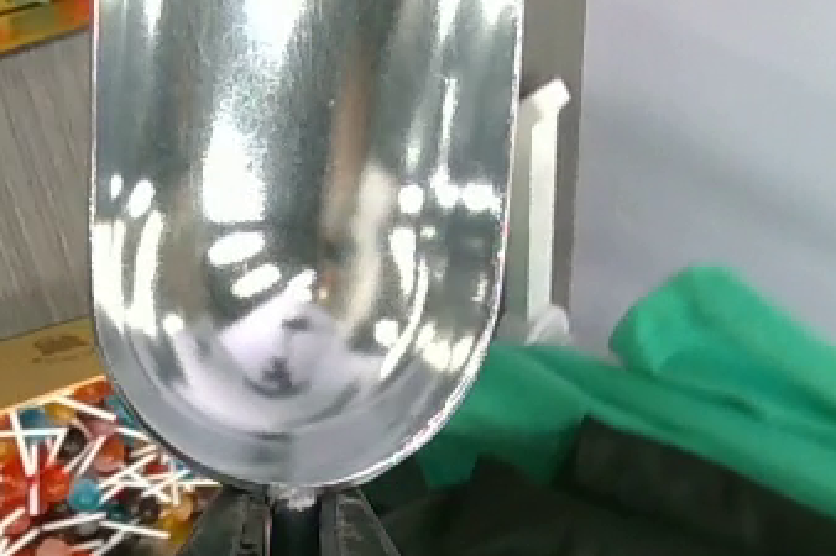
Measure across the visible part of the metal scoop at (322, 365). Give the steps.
True span ≈ 5.1 cm
Edge pixels: (108, 364), (476, 367)
Span in the image = √((476 − 108)² + (367 − 364)²) = 368 px
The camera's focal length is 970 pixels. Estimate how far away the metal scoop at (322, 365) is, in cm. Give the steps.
Depth = focal length × true span ÷ span in the image = 970 × 5.1 ÷ 368 = 13.4 cm
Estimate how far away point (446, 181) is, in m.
0.133
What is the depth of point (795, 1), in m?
0.528
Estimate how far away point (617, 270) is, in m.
0.695
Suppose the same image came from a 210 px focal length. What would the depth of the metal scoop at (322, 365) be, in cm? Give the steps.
Depth = focal length × true span ÷ span in the image = 210 × 5.1 ÷ 368 = 2.9 cm
